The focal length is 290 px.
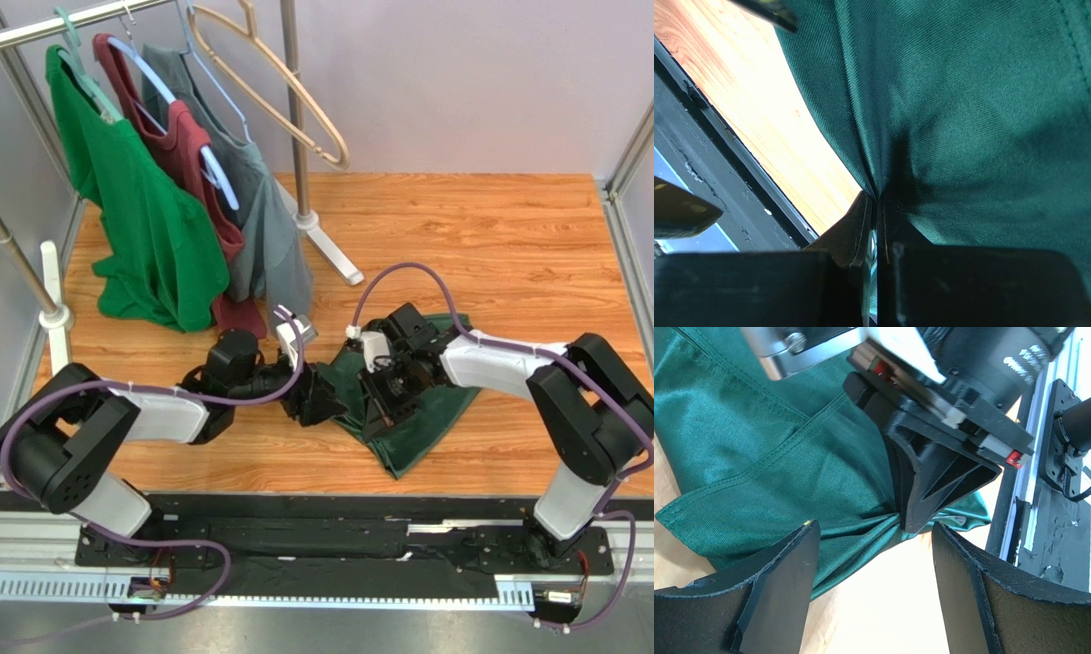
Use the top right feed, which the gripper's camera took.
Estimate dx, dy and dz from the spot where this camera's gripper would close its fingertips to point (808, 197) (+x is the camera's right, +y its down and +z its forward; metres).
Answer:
(-0.045, 0.007, 0.054)

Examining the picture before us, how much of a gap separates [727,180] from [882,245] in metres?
0.230

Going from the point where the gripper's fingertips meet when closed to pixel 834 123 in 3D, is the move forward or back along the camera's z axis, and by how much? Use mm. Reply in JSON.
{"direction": "back", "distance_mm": 21}

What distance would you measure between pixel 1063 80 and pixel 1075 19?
0.054 ft

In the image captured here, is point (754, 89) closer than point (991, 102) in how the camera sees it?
No

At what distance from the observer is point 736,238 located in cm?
31.6

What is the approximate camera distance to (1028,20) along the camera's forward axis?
86 mm

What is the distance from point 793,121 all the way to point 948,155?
0.097m

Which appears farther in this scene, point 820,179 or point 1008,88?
point 820,179

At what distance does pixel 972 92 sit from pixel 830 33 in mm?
59

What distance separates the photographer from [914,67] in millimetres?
113

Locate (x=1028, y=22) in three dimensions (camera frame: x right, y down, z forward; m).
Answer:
(0.047, -0.042, 0.087)

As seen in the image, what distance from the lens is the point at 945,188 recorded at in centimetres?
12.9

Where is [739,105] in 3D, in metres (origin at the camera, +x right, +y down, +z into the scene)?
(-0.091, -0.040, 0.201)

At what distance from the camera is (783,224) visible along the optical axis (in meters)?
0.249

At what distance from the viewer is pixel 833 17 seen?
0.113m

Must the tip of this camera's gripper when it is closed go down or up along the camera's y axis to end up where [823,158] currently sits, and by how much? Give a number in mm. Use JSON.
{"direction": "up", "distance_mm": 20}

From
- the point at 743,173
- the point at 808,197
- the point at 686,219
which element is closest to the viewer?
the point at 686,219

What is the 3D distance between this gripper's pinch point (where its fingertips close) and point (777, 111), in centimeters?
8.0

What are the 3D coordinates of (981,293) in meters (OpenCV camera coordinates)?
(0.011, 0.014, 0.030)

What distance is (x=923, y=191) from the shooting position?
5.40 inches

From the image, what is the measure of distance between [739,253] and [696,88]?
23.8 centimetres

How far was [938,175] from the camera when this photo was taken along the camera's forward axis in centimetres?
12.7

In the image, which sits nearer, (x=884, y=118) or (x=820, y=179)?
(x=884, y=118)

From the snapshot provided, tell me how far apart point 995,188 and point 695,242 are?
45.4 centimetres

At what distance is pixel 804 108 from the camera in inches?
6.40

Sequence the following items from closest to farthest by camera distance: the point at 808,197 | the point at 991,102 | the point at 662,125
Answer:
the point at 991,102
the point at 808,197
the point at 662,125
